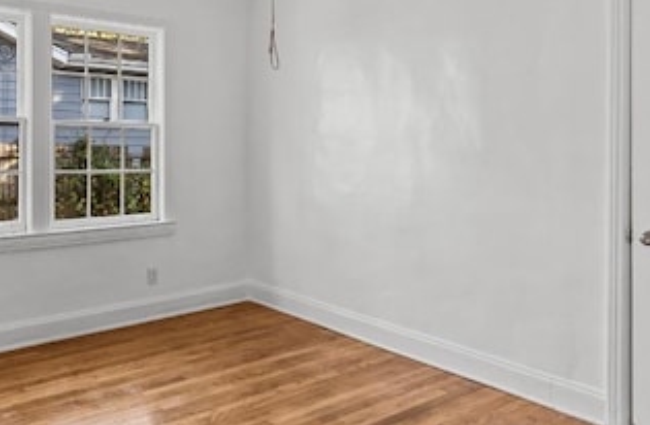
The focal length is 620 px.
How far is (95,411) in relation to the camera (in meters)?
3.04

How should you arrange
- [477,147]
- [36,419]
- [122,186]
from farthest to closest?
[122,186] → [477,147] → [36,419]

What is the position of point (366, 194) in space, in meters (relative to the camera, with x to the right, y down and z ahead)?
(0.25, -0.13, 4.38)

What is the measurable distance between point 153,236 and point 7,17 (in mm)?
1875

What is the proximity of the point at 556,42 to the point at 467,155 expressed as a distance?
0.77 meters

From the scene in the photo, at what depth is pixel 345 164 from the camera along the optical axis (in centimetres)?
449

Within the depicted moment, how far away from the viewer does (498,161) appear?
3.68 m

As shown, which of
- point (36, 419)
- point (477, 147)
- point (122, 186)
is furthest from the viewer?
point (122, 186)

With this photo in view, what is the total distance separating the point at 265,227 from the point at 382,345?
55.7 inches

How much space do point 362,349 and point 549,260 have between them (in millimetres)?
1333

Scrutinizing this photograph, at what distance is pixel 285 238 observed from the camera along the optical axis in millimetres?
4968

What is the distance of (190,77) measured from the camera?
472cm

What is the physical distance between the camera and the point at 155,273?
460cm

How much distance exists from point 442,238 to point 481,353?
0.69 metres

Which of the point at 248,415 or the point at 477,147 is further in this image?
the point at 477,147

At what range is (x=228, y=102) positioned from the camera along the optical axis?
5011 mm

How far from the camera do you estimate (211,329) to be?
4.46 metres

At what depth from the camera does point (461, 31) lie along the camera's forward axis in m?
3.76

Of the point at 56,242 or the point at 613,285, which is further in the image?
the point at 56,242

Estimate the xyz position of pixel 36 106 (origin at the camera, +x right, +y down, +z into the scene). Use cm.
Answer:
(-194, -71, 384)

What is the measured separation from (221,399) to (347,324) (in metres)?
1.39

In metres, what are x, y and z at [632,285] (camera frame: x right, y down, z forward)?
(1.40, 0.33, 3.26)

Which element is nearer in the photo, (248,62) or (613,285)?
(613,285)
